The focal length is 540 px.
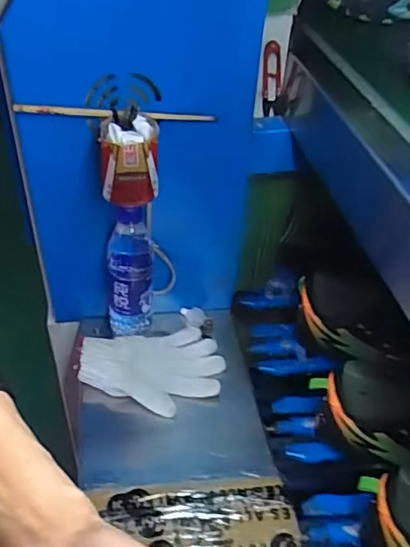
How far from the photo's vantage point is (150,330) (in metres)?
0.837

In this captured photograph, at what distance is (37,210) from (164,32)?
40.9cm

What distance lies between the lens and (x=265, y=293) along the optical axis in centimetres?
93.8

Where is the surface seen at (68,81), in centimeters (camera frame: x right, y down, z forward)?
(-30.0, -41.6, 113.5)

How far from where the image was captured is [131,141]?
0.567 meters

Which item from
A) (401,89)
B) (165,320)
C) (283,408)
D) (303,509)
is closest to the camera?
(401,89)

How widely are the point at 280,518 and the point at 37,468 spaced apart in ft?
1.277

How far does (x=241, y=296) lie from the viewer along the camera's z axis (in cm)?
93.4

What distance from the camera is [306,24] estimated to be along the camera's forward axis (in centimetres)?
73.2

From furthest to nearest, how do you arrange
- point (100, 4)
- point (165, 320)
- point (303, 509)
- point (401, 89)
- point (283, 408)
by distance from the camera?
point (100, 4), point (165, 320), point (283, 408), point (303, 509), point (401, 89)

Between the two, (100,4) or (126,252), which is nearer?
(126,252)

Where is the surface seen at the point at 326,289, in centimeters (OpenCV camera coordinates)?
(16.0, 2.2, 76.7)

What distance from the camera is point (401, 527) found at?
569 mm

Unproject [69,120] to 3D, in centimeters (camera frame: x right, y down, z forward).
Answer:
(-16.1, -17.8, 61.2)

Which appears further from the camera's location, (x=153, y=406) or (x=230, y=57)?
(x=230, y=57)

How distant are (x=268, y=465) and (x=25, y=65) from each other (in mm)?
952

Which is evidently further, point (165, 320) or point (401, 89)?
point (165, 320)

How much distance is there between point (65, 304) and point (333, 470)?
1.629 ft

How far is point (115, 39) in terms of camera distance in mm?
1005

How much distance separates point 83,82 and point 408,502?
961 millimetres

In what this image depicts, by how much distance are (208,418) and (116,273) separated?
22.9 centimetres

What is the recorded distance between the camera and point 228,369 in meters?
0.769

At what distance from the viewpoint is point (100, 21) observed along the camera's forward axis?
0.980 metres
